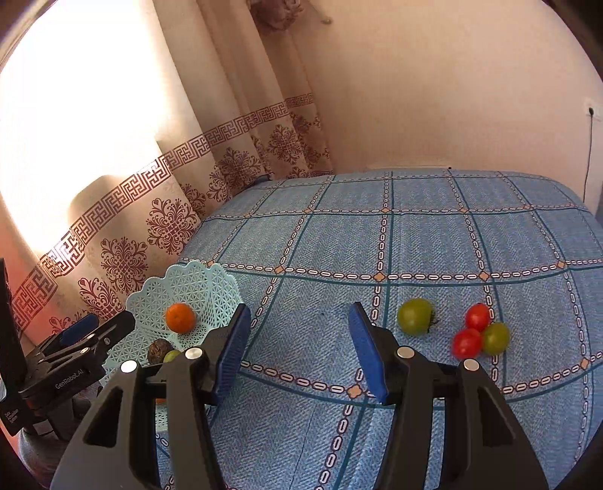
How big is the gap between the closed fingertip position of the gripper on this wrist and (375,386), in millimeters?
67

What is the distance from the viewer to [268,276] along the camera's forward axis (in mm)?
297

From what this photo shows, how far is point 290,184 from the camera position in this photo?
1.697ft

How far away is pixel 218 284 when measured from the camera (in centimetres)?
25.9

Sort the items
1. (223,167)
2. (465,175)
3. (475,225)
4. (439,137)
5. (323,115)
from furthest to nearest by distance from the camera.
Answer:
(323,115) > (439,137) > (223,167) > (465,175) > (475,225)

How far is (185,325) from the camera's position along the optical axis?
24.4 centimetres

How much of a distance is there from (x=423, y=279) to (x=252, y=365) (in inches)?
7.82

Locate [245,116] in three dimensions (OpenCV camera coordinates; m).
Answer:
(-0.149, -0.370, 0.562)

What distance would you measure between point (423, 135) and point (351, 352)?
0.979m

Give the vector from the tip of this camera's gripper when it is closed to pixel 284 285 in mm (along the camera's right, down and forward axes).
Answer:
(-19, 7, 148)

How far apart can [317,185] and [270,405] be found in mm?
407

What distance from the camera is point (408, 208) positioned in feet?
1.053

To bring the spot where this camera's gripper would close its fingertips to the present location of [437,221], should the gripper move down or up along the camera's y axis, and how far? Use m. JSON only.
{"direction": "up", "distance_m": 0.074}

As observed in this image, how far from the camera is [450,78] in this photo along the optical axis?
0.588 m

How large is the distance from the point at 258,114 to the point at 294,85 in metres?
0.352

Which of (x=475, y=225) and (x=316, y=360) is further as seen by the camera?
(x=475, y=225)

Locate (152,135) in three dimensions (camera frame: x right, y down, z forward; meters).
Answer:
(-0.288, -0.223, 0.350)

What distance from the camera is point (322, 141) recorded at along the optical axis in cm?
100.2

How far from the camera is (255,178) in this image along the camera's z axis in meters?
0.632

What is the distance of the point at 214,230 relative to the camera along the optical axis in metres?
0.430

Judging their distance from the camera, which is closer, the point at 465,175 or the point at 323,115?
the point at 465,175

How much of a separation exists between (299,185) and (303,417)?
437mm

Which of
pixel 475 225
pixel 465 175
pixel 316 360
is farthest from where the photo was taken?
pixel 465 175

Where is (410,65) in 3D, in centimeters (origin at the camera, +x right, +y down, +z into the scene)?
(44.6, -73.7, 63.3)

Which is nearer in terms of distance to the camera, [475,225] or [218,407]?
[218,407]

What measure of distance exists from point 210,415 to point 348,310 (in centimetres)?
17.8

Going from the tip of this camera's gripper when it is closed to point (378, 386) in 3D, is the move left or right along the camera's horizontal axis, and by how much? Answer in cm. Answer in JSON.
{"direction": "right", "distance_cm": 2.6}
